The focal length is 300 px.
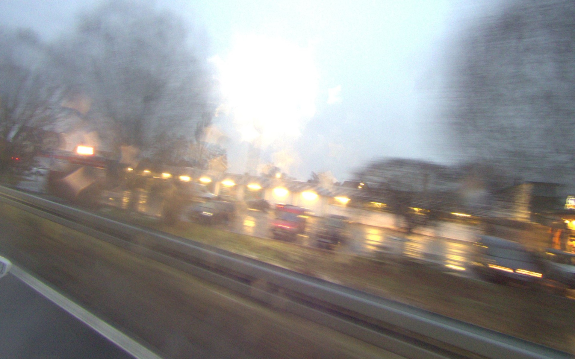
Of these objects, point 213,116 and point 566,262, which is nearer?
point 566,262

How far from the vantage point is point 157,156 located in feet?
31.6

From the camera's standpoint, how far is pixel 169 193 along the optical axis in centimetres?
1705

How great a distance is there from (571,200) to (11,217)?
34.6 feet

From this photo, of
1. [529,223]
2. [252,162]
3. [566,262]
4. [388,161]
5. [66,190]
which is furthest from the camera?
[66,190]

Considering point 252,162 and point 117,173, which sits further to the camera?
point 252,162

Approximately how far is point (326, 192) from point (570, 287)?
129 ft

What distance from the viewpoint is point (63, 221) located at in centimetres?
459

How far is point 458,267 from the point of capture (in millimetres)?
15537

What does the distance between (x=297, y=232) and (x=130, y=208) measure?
9.08 meters

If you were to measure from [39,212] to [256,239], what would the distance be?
11572mm

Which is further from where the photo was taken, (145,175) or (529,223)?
(145,175)

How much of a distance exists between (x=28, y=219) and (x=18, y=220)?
657 mm

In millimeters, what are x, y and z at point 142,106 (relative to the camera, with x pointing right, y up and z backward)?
(-4331, 2303, -8749)

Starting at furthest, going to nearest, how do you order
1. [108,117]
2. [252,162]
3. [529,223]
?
[252,162] > [108,117] > [529,223]

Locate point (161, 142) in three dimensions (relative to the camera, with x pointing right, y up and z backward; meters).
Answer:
(-4.19, 1.41, -9.72)

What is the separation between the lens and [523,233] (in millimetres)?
4340

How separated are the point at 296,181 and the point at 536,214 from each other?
4071 cm

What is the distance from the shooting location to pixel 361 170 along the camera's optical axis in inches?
582

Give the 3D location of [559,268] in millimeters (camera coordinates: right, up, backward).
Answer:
(3911, -1132, -4272)

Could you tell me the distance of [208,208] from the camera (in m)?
18.5

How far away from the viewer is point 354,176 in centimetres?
1595

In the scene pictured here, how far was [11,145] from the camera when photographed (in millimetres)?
16099
